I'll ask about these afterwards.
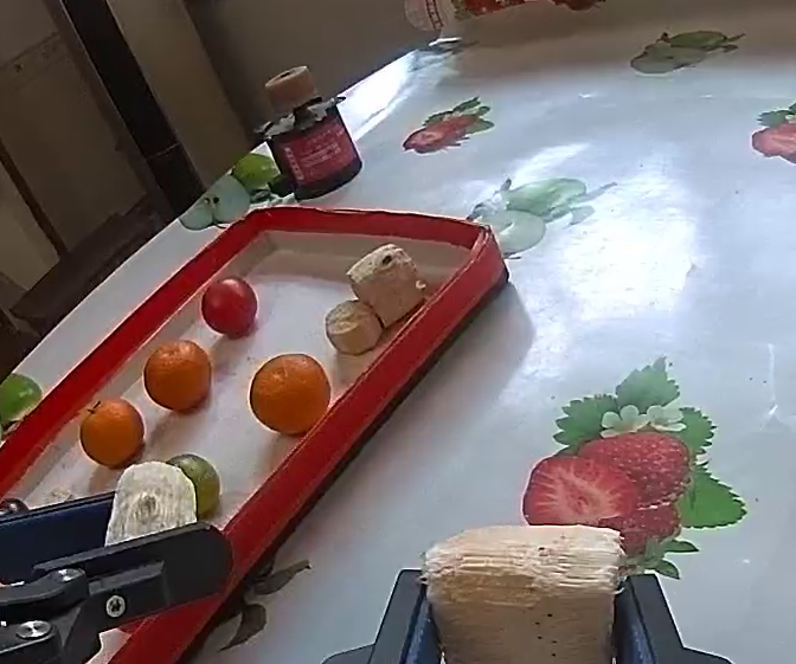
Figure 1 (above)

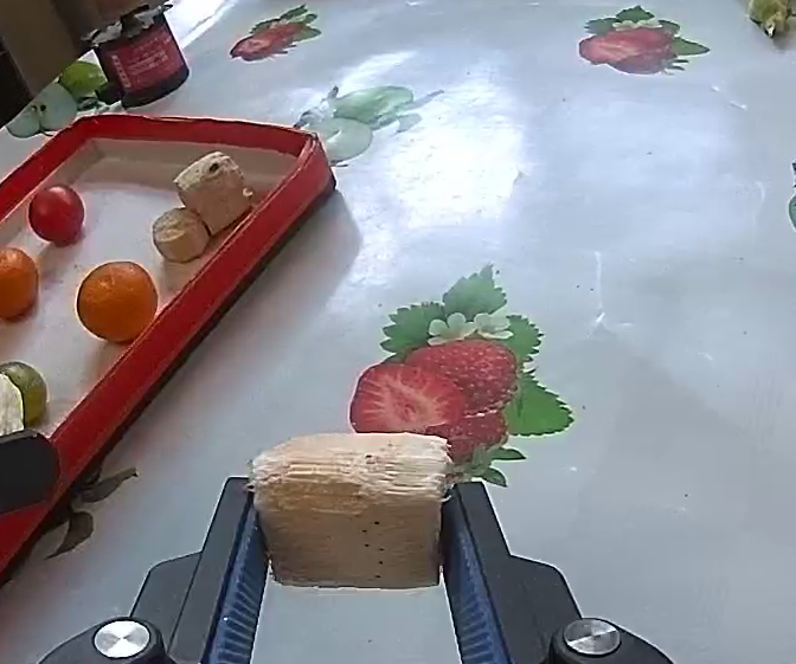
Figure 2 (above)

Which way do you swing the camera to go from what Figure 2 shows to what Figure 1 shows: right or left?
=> left
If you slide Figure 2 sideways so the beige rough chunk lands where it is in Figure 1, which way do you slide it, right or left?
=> right
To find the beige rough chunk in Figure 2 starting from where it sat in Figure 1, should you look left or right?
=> left
